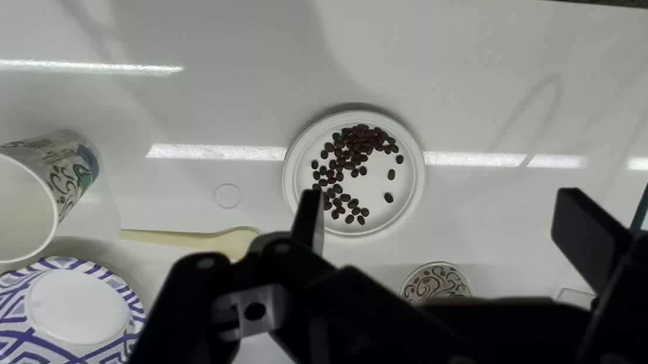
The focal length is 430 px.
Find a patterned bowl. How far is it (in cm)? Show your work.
Pixel: (435, 280)
Edges: (402, 286), (465, 277)
Apparent size = √((465 - 402)² + (286 - 277)²) = 64 px
Physical size ≈ 7.4 cm
Depth = focal length × physical size / apparent size = 430 × 7.4 / 64 = 49.7 cm
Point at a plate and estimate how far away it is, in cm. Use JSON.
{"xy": [368, 186], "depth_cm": 46.9}
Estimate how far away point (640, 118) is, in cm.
49.3
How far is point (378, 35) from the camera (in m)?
0.422
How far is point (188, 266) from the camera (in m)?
0.106
